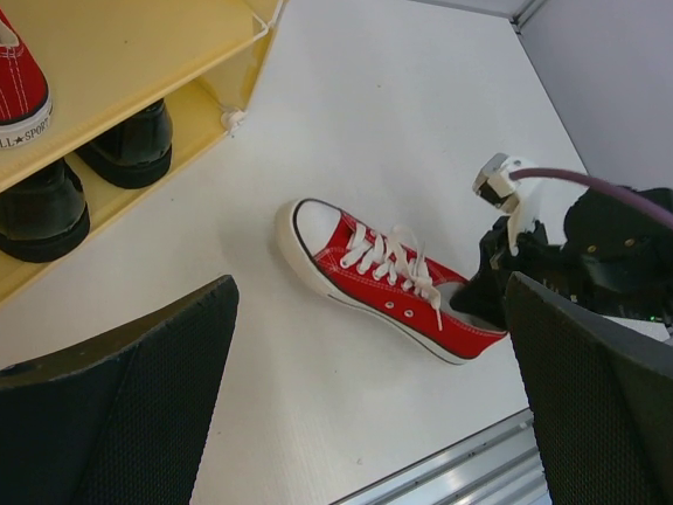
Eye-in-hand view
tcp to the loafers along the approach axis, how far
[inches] ~9.5 inches
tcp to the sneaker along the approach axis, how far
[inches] ~6.4 inches
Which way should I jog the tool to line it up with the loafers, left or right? Left
